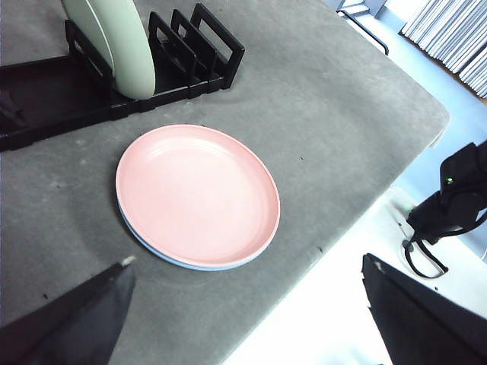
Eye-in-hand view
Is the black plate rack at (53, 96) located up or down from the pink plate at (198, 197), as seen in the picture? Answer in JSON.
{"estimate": "up"}
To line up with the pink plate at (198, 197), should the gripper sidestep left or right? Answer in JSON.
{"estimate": "left"}
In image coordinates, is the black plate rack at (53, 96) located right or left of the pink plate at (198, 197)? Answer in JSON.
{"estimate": "left"}
